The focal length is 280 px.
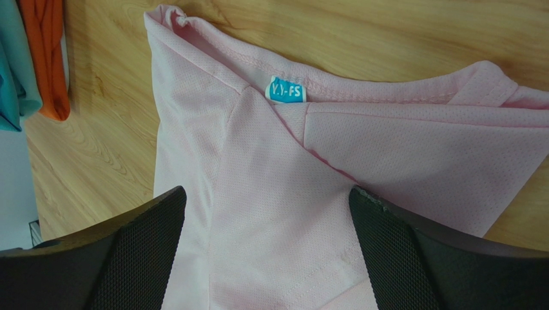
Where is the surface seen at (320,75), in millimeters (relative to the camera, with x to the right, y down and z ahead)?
(26, -40, 143)

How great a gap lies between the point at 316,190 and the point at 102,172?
11.71 inches

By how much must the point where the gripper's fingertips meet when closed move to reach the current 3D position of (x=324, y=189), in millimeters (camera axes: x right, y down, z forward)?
(30, 3, 5)

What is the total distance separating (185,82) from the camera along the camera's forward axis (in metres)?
0.186

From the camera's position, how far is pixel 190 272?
26.8 centimetres

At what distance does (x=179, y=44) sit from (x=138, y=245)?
133mm

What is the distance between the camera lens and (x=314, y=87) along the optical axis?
0.483ft

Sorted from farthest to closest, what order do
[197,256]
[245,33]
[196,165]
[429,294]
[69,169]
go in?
1. [69,169]
2. [197,256]
3. [196,165]
4. [245,33]
5. [429,294]

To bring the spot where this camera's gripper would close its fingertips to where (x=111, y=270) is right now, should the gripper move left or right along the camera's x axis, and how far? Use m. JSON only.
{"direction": "left", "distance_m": 0.044}

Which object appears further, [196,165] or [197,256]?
[197,256]

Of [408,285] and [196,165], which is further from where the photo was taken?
[196,165]

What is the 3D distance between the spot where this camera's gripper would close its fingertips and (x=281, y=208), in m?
0.027

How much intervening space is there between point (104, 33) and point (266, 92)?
20.0 centimetres

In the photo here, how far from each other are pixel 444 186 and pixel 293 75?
0.091 metres

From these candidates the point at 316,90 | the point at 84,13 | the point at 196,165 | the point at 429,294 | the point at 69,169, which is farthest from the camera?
the point at 69,169

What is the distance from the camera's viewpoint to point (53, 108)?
329 mm

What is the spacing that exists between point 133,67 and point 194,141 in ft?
0.357

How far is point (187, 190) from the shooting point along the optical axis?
0.227 metres

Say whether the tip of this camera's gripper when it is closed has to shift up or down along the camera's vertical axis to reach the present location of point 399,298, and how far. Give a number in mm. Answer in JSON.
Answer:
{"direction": "down", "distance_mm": 30}

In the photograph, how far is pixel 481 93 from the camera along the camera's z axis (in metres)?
0.107

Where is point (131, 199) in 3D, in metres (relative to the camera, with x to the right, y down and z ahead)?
(-0.159, 0.053, 0.313)

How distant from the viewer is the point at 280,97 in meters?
0.158

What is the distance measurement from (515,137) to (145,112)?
258mm

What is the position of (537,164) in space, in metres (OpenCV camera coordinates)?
(0.099, 0.004, 0.102)

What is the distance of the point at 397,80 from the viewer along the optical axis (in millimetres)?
127

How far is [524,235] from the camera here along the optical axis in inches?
4.50

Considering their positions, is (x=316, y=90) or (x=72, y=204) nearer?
(x=316, y=90)
